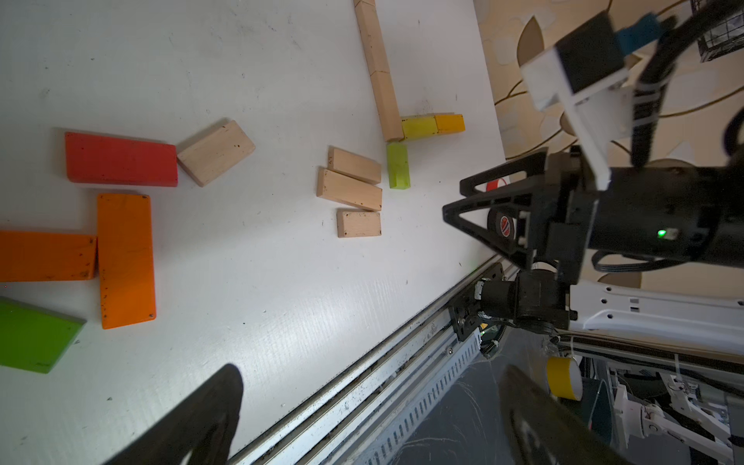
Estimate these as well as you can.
Query: L/R offset to the orange block at x=125, y=218 from the tips?
[A] 177 millimetres to the left
[B] 177 millimetres to the right
Result: [A]
Query: Please report the left/right offset of the light green block at x=399, y=175 from the gripper.
[A] 42 millimetres to the left
[B] 42 millimetres to the right
Result: [B]
Query: How far ahead of the fingertips, along the gripper's axis, is the light green block at x=399, y=175?
[A] 587 millimetres
[B] 305 millimetres
Result: [B]
